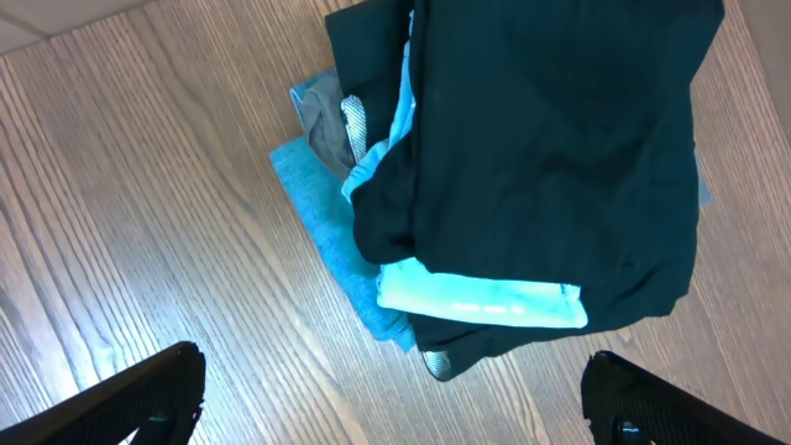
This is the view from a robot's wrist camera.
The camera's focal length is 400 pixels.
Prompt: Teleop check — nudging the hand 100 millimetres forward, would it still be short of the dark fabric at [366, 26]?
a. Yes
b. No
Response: a

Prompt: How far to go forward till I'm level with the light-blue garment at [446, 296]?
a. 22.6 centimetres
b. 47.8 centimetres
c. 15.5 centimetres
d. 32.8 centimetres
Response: c

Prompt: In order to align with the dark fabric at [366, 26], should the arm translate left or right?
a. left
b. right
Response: a

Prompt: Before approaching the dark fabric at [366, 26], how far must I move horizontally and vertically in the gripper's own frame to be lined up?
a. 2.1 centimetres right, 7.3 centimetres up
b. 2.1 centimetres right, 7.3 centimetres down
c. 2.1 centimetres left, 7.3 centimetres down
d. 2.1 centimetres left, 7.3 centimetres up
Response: d

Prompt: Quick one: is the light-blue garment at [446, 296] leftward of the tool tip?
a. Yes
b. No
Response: b

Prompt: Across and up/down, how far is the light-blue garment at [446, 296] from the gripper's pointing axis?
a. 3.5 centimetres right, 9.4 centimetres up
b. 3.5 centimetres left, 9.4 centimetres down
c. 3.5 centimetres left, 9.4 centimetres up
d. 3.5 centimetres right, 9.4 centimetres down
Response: d

